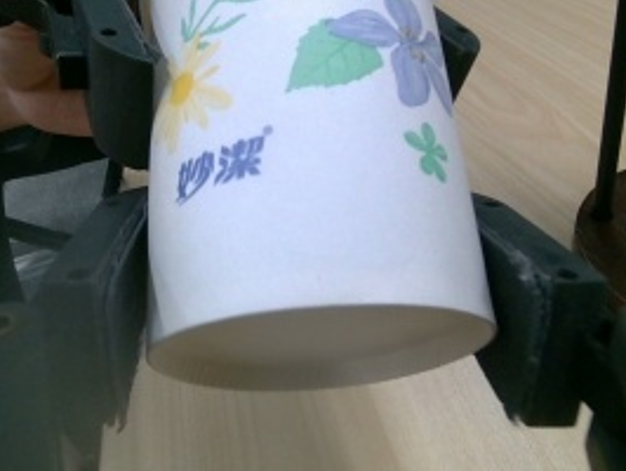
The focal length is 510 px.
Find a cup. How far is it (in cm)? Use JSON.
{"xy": [307, 182], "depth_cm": 6.6}
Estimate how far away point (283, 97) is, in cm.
7.0
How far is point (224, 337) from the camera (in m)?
0.07
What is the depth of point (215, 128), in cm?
7.2
